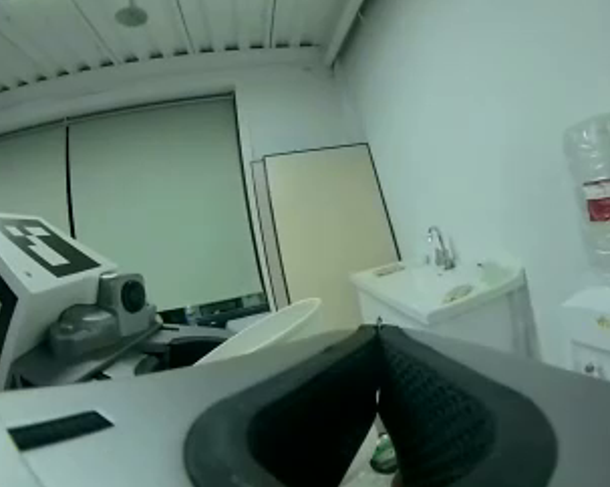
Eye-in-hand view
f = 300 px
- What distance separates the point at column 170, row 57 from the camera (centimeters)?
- 242.0 cm
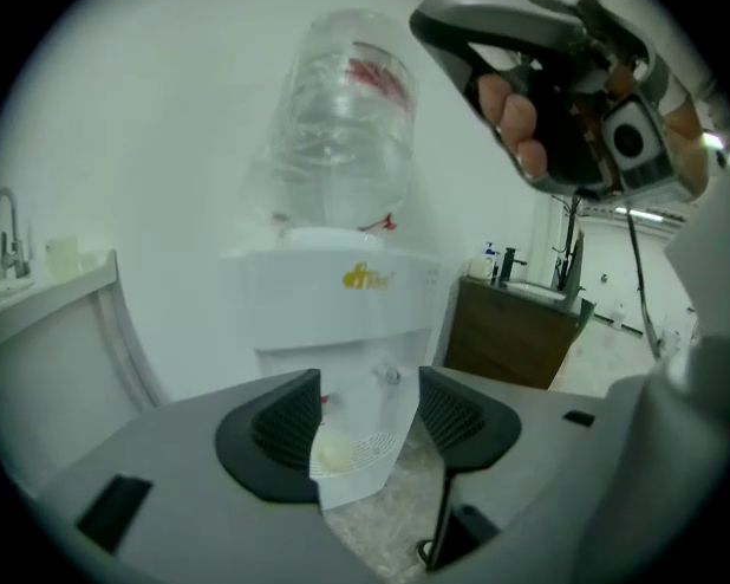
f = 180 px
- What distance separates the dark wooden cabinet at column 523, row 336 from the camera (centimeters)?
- 50.6 cm
